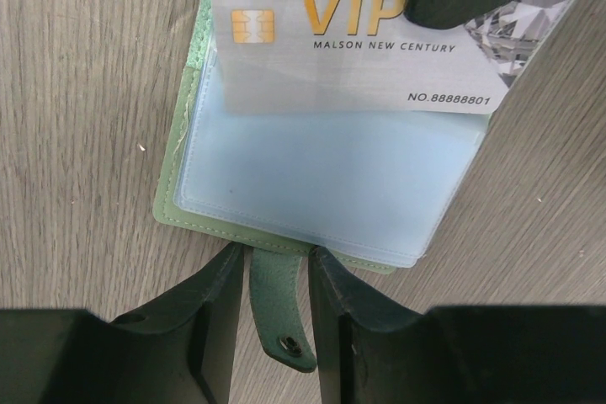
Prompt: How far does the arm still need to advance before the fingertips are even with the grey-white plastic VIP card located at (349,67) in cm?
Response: That'd be 1.6cm.

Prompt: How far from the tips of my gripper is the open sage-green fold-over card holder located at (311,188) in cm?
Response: The open sage-green fold-over card holder located at (311,188) is 3.7cm away.

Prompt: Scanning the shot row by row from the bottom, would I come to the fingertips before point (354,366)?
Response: No.

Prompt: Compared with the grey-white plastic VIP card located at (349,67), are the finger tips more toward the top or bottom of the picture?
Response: The finger tips are nearer the bottom of the picture than the grey-white plastic VIP card located at (349,67).

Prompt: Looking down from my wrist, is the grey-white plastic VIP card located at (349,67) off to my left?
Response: no

